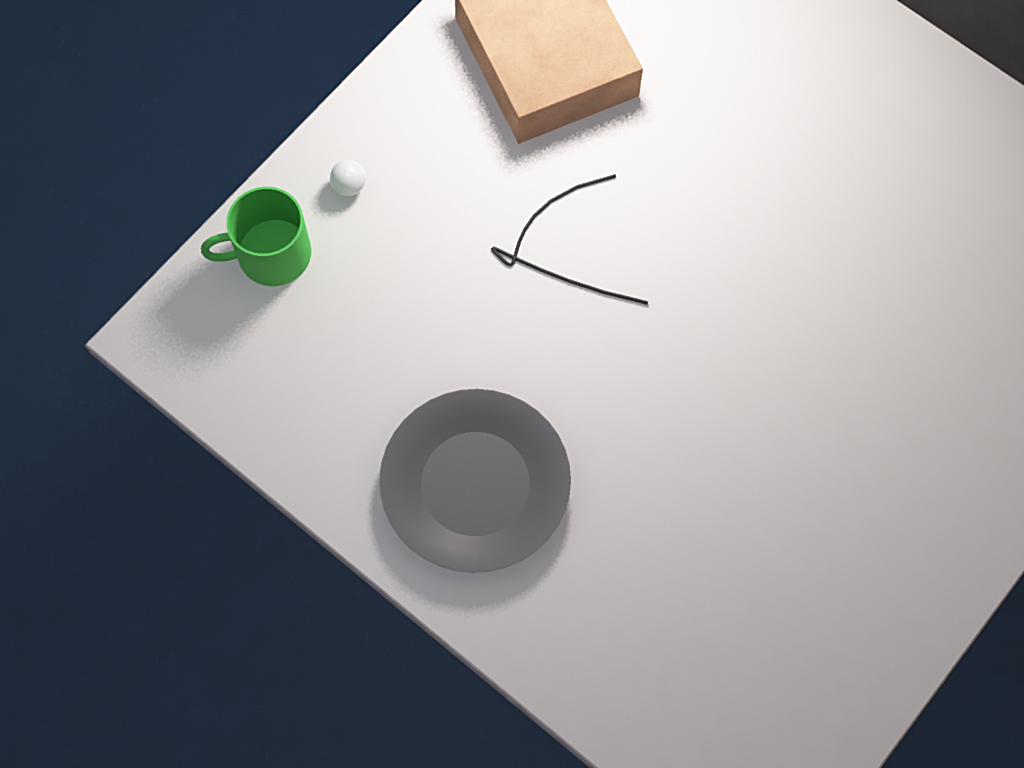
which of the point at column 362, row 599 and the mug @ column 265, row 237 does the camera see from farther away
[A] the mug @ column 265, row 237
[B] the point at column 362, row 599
B
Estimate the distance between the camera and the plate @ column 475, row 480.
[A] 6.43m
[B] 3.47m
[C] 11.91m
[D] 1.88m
D
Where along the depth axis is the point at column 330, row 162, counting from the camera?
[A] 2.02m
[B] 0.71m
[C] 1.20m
A
